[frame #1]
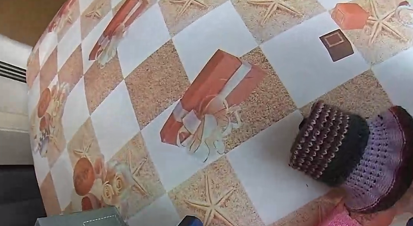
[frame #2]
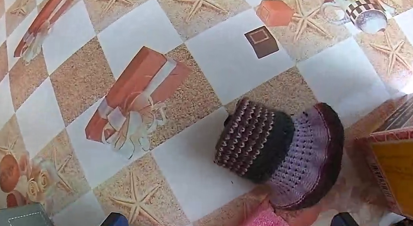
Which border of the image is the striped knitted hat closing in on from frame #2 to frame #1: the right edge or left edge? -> right edge
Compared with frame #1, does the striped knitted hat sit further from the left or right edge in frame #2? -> right
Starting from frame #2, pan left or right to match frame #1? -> left
